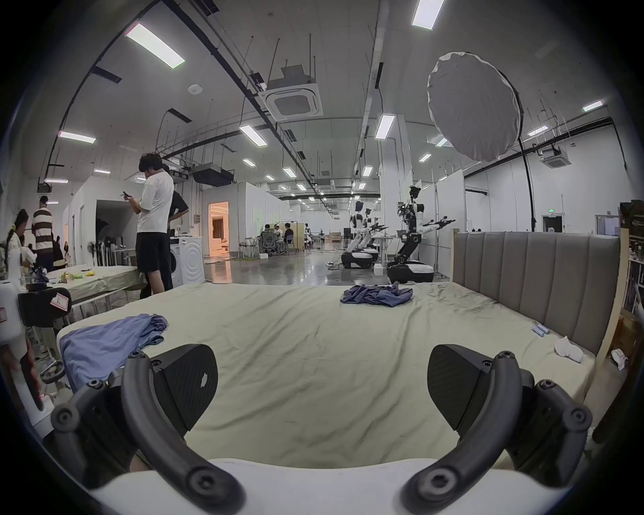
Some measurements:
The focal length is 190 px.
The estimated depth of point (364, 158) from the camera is 701 centimeters.
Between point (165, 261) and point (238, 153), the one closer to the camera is point (165, 261).
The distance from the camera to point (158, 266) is 142 centimeters.
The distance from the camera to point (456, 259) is 110 centimeters.
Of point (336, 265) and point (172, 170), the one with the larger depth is point (172, 170).
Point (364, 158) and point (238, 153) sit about 543 centimeters from each other.
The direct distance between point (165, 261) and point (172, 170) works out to 665 centimeters.
